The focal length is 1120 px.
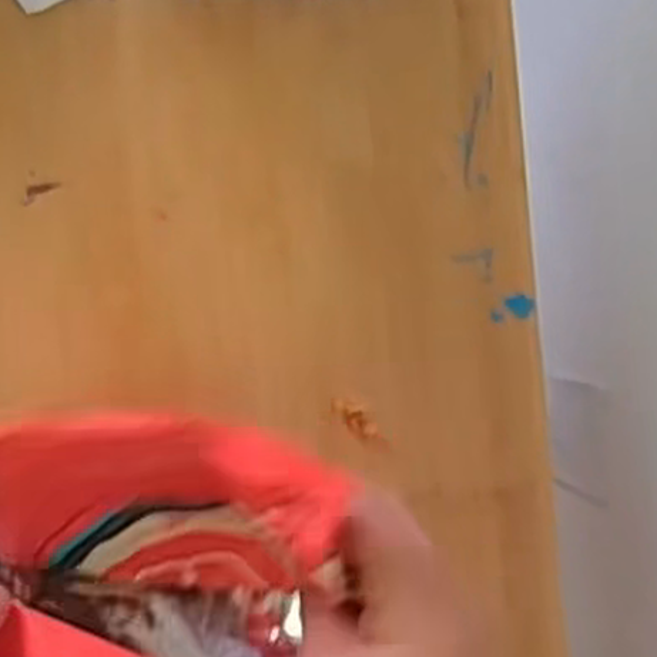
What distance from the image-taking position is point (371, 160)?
1.725 feet

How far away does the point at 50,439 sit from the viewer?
0.37 m

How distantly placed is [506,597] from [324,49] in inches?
10.72

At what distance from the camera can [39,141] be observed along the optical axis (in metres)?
0.49

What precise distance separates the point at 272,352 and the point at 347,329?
3.7 cm

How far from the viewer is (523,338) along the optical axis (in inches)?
21.69

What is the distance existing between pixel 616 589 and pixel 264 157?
43.3 centimetres

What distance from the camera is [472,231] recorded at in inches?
21.33

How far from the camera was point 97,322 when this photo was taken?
1.646 feet

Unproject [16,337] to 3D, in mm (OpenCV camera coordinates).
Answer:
(-141, 4, 494)

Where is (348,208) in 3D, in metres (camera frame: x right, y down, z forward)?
(0.009, -0.056, 0.525)

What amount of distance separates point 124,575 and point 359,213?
0.20m

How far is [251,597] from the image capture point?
0.45m

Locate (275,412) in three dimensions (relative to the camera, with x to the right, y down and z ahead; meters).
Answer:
(-0.025, 0.038, 0.524)

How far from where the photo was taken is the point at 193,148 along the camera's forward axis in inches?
19.86

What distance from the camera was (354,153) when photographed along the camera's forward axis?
523mm
